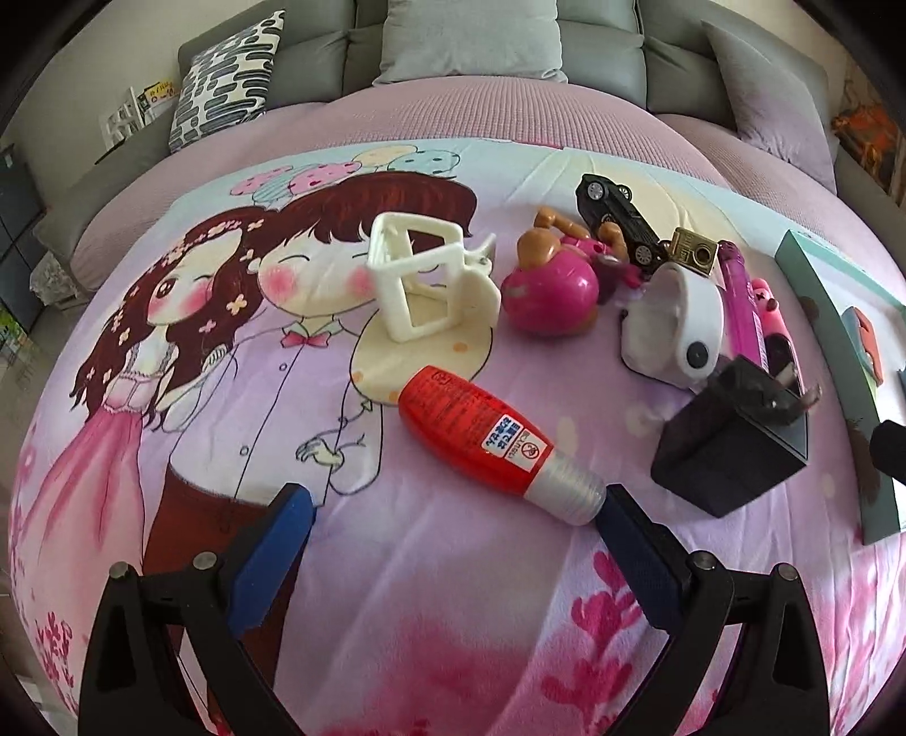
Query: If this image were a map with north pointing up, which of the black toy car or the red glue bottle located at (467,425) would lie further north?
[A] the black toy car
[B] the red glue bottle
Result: A
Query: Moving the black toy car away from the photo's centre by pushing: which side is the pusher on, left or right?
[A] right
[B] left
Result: B
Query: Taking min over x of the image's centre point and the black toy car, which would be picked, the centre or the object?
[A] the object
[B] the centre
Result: B
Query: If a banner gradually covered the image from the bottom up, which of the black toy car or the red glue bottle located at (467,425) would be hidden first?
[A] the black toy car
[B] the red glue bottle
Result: B
